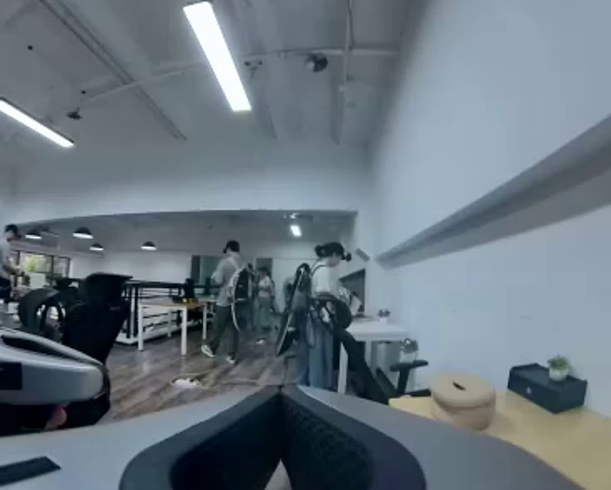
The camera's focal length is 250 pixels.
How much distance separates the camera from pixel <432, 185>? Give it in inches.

Around 55.8 in.

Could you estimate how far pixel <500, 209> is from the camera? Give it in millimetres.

Roughly 1000 mm from the viewpoint.

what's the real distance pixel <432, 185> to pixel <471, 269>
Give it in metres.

About 0.526 m.

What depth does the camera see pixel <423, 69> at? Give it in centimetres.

Roughly 137.9 cm from the viewpoint.

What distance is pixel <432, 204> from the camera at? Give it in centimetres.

Approximately 141.5 cm.

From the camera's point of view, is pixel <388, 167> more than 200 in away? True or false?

false

